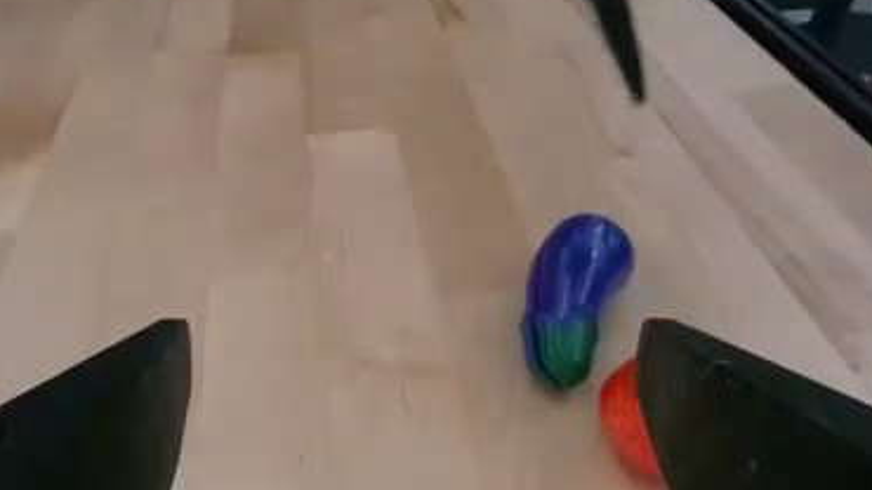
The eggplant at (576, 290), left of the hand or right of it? Looks like right.
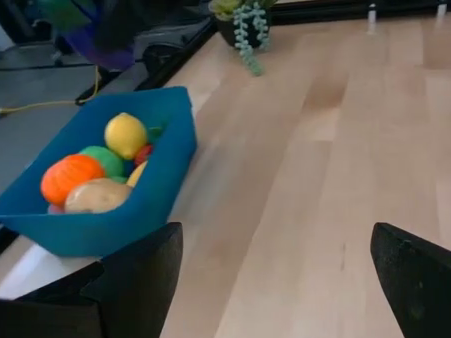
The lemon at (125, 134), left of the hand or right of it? Looks like left.
